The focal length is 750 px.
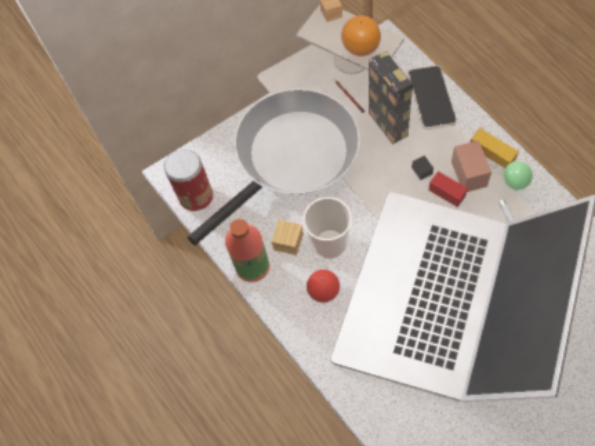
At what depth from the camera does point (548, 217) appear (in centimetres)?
128.6

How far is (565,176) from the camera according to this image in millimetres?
2217

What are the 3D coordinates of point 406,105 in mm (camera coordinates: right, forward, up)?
(204, 1407, 222)

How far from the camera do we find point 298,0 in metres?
1.817

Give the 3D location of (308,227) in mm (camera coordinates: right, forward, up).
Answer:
(20, 1360, -7)

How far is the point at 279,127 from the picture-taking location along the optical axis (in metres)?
1.539

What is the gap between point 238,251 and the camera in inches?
50.90

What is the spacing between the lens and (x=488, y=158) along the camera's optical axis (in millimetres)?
1473

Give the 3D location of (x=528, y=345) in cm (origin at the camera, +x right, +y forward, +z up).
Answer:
(36.8, 116.9, -19.8)

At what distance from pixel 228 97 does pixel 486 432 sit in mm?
1078

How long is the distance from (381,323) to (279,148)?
0.419 m

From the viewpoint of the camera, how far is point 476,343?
1.292 metres

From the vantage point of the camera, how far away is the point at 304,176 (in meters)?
1.484

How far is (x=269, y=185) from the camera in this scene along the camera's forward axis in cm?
146.2
